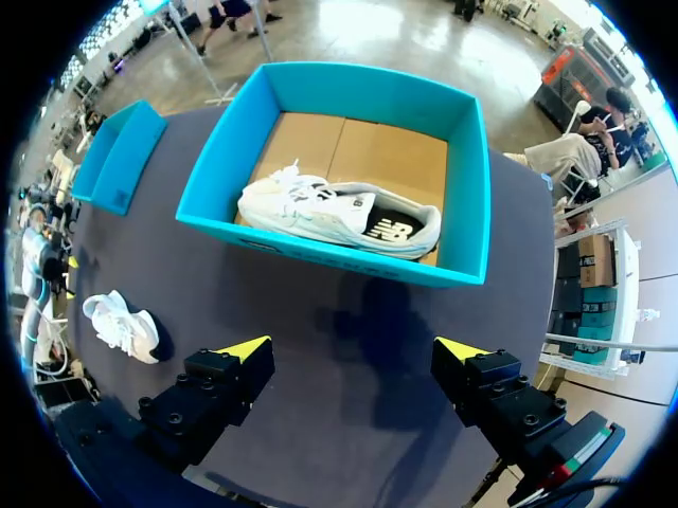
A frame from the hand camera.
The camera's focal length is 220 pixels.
Measured from the camera, the closer of the white sneaker located at x=329, y=212 and the surface at x=178, y=225 is the white sneaker located at x=329, y=212.
The distance between the lens and the surface at x=338, y=309 is 33.9 centimetres.
The camera is separated from the surface at x=349, y=128 by 37.6 centimetres.
In this image, the depth of the surface at x=478, y=180 is roughly 24.3 centimetres.
The camera sees the surface at x=352, y=101 at a depth of 33.2 centimetres.
Of the surface at x=222, y=110 and the surface at x=385, y=422, the more distant from the viewpoint is the surface at x=222, y=110.
